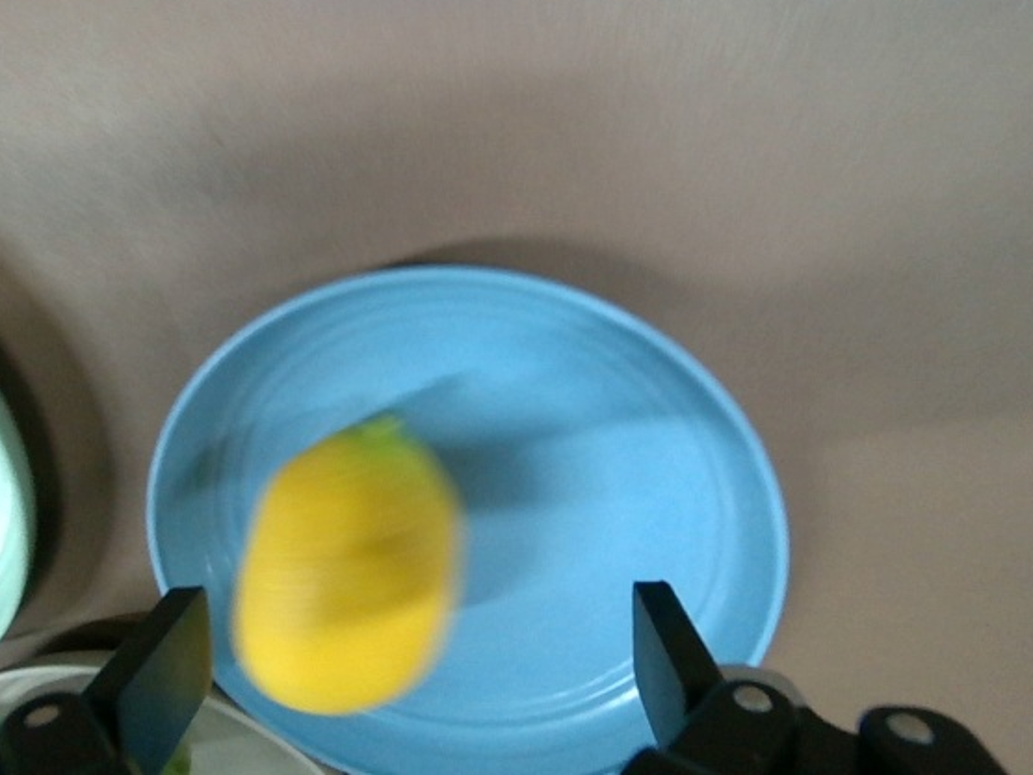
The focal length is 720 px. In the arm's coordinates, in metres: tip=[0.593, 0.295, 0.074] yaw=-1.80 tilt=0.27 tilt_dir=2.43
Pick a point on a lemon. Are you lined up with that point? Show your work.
Lemon: pixel (348, 575)
Going straight down, the gripper lands at: (460, 451)
Error right in the picture: about -0.022 m
Error up in the picture: about -0.008 m
Picture right, in the arm's axes = (cos(yaw), sin(yaw)) = (cos(-1.80), sin(-1.80)) = (-0.227, -0.974)
Picture up, in the arm's axes = (-sin(yaw), cos(yaw)) = (0.974, -0.227)
Move = error right * picture right + error up * picture up = -0.022 * (-0.227, -0.974) + (-0.008) * (0.974, -0.227) = (-0.003, 0.023) m
Goal = tip + move = (0.593, 0.295) + (-0.003, 0.023) = (0.590, 0.318) m
Distance to move = sqrt((-0.003)^2 + 0.023^2) = 0.023 m
Lined up (within 0.02 m)? 0.023 >= 0.02, so no
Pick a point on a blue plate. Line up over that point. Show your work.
Blue plate: pixel (615, 499)
Going straight down, the gripper lands at: (460, 451)
Error right in the picture: about 0.049 m
Error up in the picture: about -0.013 m
Picture right, in the arm's axes = (cos(yaw), sin(yaw)) = (cos(-1.80), sin(-1.80)) = (-0.227, -0.974)
Picture up, in the arm's axes = (-sin(yaw), cos(yaw)) = (0.974, -0.227)
Move = error right * picture right + error up * picture up = 0.049 * (-0.227, -0.974) + (-0.013) * (0.974, -0.227) = (-0.024, -0.045) m
Goal = tip + move = (0.593, 0.295) + (-0.024, -0.045) = (0.569, 0.250) m
Distance to move = sqrt((-0.024)^2 + (-0.045)^2) = 0.051 m
Lined up before moving (within 0.02 m)? 0.051 >= 0.02, so no
